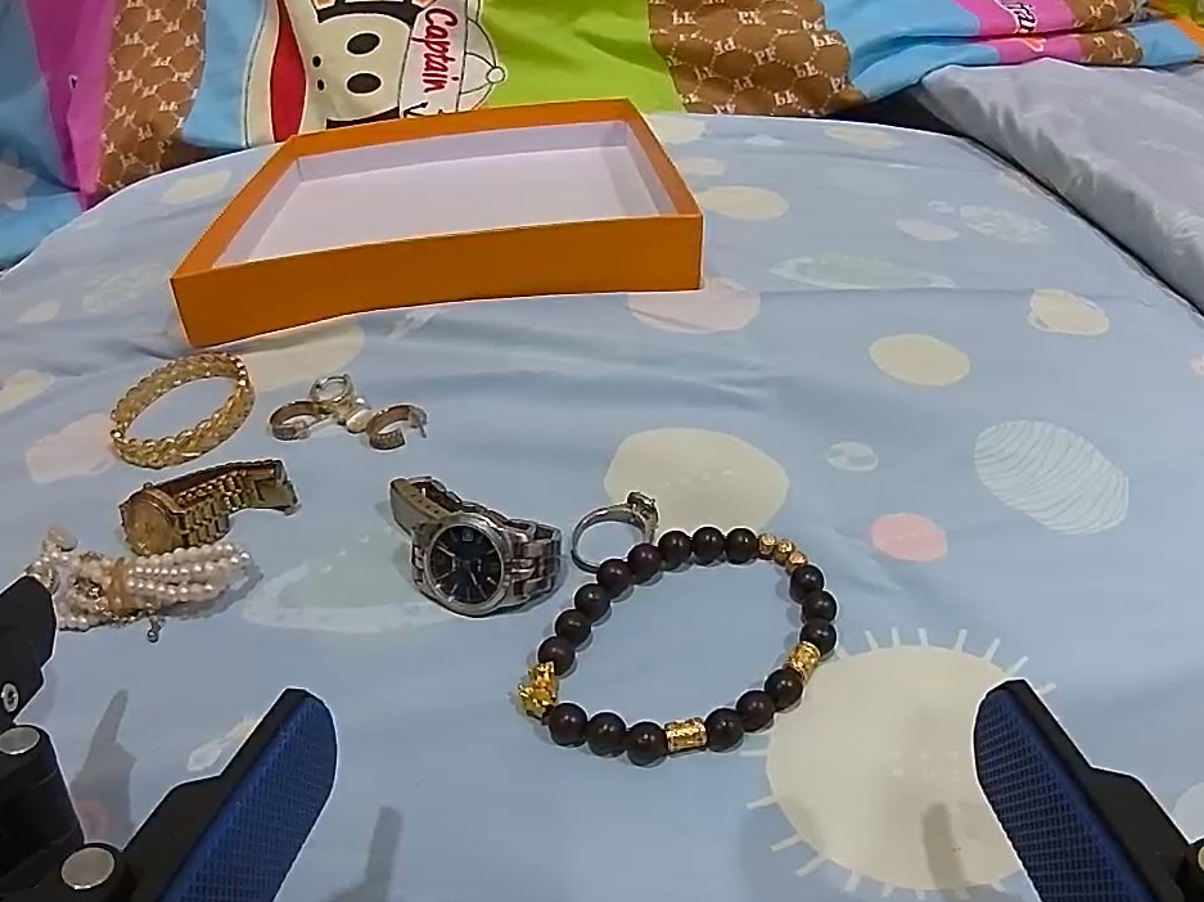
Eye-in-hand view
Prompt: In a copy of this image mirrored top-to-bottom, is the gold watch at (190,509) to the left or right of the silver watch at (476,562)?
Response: left

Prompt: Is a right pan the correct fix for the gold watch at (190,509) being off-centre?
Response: no

